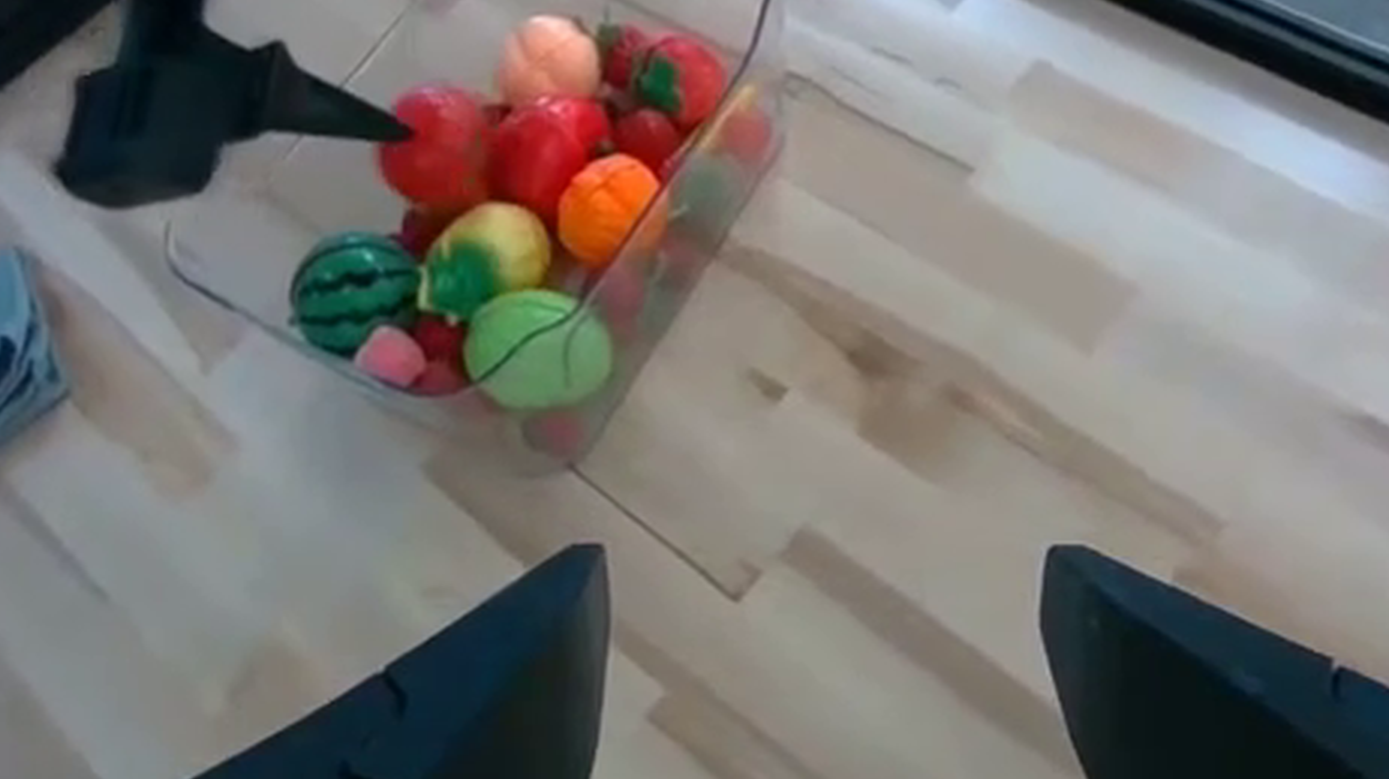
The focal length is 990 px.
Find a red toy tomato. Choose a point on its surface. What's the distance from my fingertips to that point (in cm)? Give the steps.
Where the fingertips would meet: at (855, 588), depth ≈ 10.9 cm
Red toy tomato: at (434, 163), depth ≈ 44.2 cm
Forward = object depth − fingertip depth = 44.2 − 10.9 = 33.3 cm
Right of the fingertips ≈ -15.8 cm
Down from the fingertips ≈ -13.5 cm
Total distance = √(forward² + right² + down²) = √(33.3² + (-15.8)² + (-13.5)²) = 39.3 cm
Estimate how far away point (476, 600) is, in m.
0.41
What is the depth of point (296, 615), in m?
0.42
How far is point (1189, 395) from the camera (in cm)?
40.9
